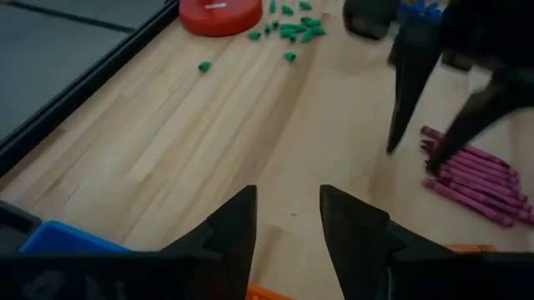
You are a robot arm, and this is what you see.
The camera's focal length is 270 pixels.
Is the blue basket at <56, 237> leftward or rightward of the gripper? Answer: left
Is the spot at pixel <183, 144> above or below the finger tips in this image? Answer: above
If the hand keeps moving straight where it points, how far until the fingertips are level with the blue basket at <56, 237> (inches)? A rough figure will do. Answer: 3 in
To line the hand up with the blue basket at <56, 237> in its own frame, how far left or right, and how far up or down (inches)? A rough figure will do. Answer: 7 in left / 3 in down
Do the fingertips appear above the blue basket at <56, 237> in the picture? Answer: yes
